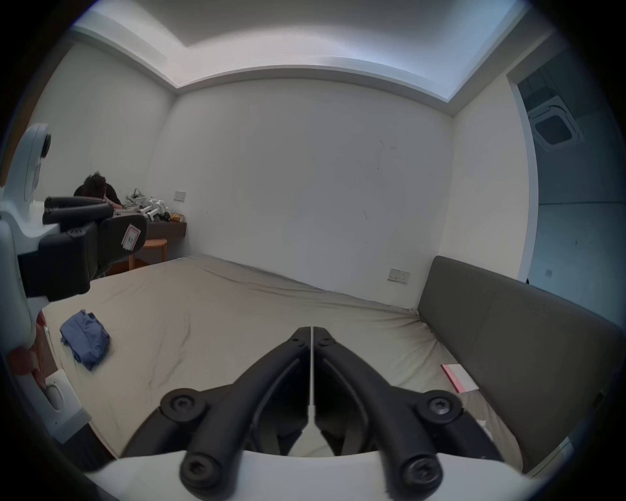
Input: What's the camera depth reading for point (398, 107) (m)? Number only.
Output: 1.176
Input: Point (150, 226) is it farther from camera than point (245, 382)?
Output: Yes
Input: Report the depth value at point (414, 365). (in m) Number only.
Output: 0.661
Input: What's the length of the vector from point (414, 365) to point (428, 157) (m)? Number only.
Output: 1.485
Input: checking depth order, point (219, 296) or point (236, 262) nearer the camera?
Output: point (219, 296)
Input: Please give distance of point (219, 296) from point (245, 382). (in m) Number only.
Output: 1.012
Input: I want to know how far point (428, 157) is from the camera. (in m) Number only.
Output: 1.205
